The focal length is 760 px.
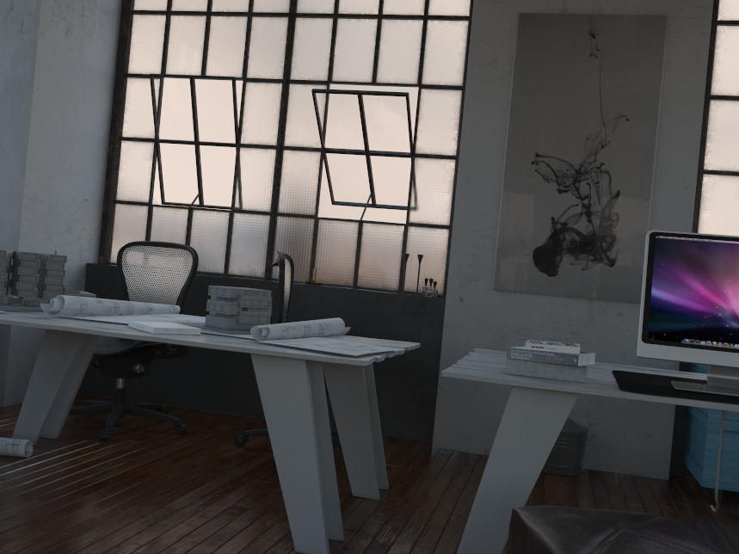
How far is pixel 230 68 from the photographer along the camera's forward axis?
5.29 m

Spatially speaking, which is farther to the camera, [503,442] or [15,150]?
[15,150]

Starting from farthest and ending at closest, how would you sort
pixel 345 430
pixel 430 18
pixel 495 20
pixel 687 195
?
1. pixel 430 18
2. pixel 495 20
3. pixel 687 195
4. pixel 345 430

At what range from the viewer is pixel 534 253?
443cm

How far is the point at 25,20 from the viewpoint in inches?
185

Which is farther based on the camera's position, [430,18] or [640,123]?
[430,18]

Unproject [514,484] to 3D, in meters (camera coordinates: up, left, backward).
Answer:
(-0.69, -0.48, -2.50)

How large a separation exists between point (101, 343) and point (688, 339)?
314cm

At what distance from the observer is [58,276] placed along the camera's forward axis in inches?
140

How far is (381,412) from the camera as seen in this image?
15.8 ft

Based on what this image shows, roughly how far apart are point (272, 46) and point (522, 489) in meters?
3.73

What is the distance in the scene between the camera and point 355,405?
3422 millimetres

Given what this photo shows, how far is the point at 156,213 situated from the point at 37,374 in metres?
1.84

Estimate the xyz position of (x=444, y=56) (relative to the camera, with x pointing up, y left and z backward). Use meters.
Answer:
(1.43, -0.49, -4.93)

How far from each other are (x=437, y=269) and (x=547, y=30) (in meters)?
1.59

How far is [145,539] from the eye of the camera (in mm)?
2677

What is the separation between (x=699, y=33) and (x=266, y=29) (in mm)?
2764

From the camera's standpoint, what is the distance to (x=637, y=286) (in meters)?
4.29

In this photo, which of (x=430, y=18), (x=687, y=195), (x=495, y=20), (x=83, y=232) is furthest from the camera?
(x=83, y=232)

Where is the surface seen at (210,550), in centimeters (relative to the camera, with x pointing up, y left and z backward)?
(-94, 54, -262)

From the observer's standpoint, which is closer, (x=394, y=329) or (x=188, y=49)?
(x=394, y=329)

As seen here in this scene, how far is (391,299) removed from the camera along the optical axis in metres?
4.82

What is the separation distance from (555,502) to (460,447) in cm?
101
